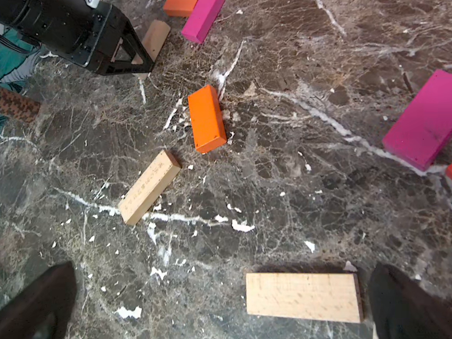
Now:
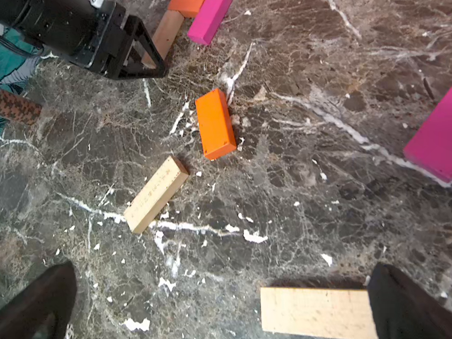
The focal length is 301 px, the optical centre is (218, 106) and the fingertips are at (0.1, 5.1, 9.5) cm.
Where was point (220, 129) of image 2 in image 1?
[211, 124]
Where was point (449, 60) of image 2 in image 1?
[427, 55]
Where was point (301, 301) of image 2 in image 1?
[284, 285]
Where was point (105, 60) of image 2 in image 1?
[101, 60]
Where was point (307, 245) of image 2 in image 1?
[292, 233]
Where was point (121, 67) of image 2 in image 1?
[109, 63]
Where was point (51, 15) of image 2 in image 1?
[49, 15]
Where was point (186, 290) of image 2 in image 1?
[176, 278]
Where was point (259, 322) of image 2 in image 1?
[244, 306]
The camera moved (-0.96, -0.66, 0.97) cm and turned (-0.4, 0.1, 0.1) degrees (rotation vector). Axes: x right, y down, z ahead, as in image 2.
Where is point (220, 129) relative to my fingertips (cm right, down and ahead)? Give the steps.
Match in image 1: (211, 124)
Lens distortion: small
Corrected for the turn = (211, 124) rotated by (0.4, -0.1, -0.1) degrees = (211, 122)
Shift in x = 211 - 220 = -9 px, too small to triangulate
Estimated depth ~ 28.5 cm
Right of the camera ~ 0.1 cm
Down from the camera ~ 2.0 cm
Offset = (right, down, depth) - fingertips = (0.1, 2.0, 28.5) - (0.1, 5.1, 9.5) = (0.0, -3.1, 19.0) cm
Would the fingertips close on that exact spot? no
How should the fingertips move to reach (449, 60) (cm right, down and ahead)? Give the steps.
Match in image 1: (427, 55)
Lens distortion: small
Corrected for the turn = (427, 55) rotated by (0.4, -0.1, -0.1) degrees = (426, 53)
Shift in x = 426 - 449 = -23 px
Pixels from centre = 426 - 218 = 208 px
Depth = (focal length * move right - pixels from centre * move ahead) / shift = (301 * (-0.96) - 208 * 0.97) / (-23) = (-288.96 - 201.76) / (-23) = -490.72 / (-23) = 21.3 cm
Right of the camera ~ 16.3 cm
Down from the camera ~ -3.1 cm
Offset = (right, down, depth) - fingertips = (16.3, -3.1, 21.3) - (0.1, 5.1, 9.5) = (16.2, -8.2, 11.8) cm
Would the fingertips close on that exact spot? no
